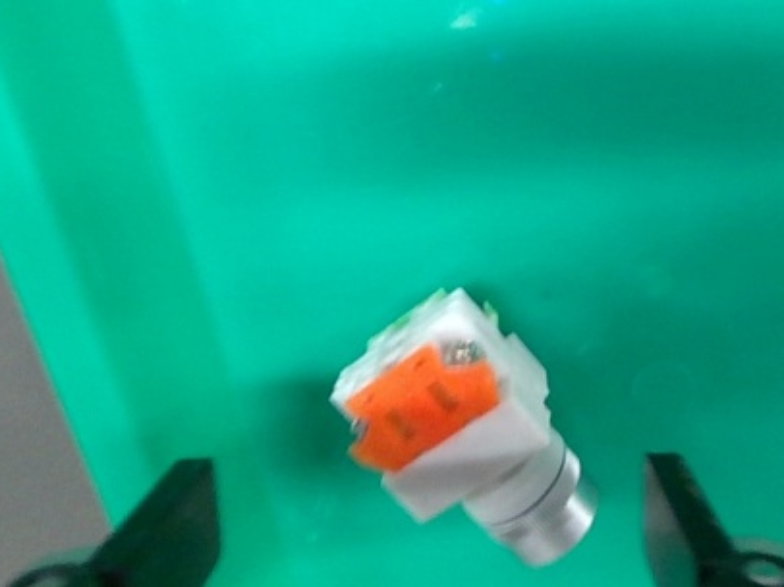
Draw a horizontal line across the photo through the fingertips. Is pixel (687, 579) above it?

no

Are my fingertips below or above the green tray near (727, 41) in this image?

below

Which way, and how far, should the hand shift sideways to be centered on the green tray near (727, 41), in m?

right by 0.063

